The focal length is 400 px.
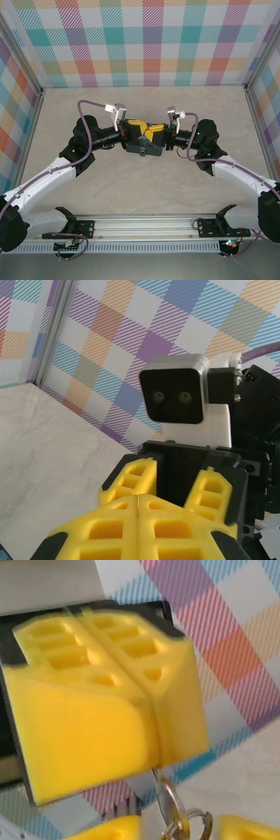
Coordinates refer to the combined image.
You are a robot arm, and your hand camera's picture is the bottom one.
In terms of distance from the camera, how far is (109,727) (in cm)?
8.3

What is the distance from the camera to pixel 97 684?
0.089m

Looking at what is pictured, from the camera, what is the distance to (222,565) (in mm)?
664

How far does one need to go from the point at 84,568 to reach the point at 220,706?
2.042ft

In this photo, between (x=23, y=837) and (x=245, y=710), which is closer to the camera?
(x=23, y=837)

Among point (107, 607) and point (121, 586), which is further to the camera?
point (121, 586)

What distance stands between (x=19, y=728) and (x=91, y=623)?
0.145ft

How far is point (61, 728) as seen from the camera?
0.088 metres

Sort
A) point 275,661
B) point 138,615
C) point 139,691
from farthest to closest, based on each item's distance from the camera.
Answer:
point 275,661
point 138,615
point 139,691

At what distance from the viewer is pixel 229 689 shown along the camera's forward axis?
28.95 inches

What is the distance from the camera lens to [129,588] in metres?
0.668

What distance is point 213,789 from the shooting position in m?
0.638

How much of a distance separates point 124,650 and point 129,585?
59.0cm

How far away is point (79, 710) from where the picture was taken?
3.33 inches

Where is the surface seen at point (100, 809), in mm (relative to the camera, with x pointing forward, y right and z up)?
(804, -77, -218)

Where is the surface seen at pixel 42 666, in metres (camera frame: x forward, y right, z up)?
(0.096, -0.023, 0.008)

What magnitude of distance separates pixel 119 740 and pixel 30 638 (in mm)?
50
